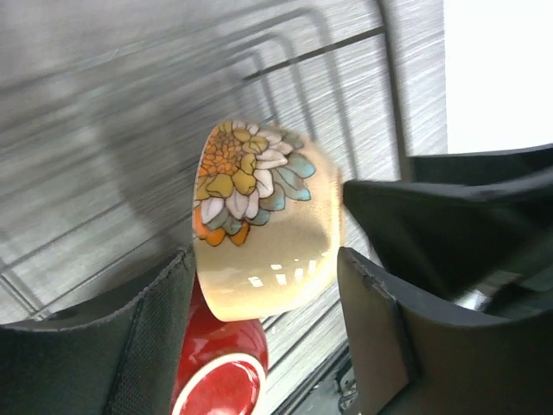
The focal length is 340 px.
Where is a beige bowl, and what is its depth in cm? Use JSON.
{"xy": [268, 213], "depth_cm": 14.9}
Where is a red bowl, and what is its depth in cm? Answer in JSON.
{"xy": [223, 365], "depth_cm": 18.5}
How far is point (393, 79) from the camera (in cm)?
36.8
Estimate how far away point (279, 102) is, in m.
0.280
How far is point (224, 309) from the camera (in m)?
0.156
